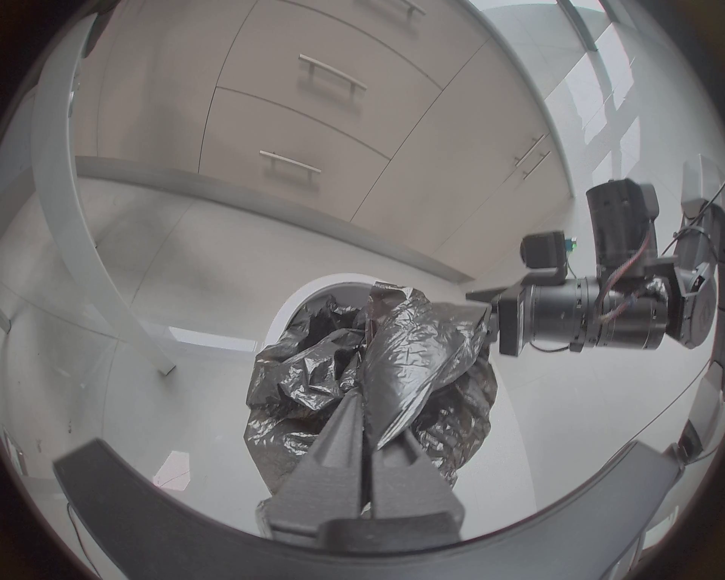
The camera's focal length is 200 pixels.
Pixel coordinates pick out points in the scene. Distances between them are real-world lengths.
Q: How far do you reckon the spot at <338, 178> is from the spot at <399, 265>? A rough figure will do.
A: ~18 inches
Q: What's the camera's distance to the spot at <509, 155>? A rough figure will do.
A: ~17 inches
Q: Report the point-to-point distance between the spot at <408, 184> and the spot at <509, 155>. A rough figure will do.
A: ~14 inches
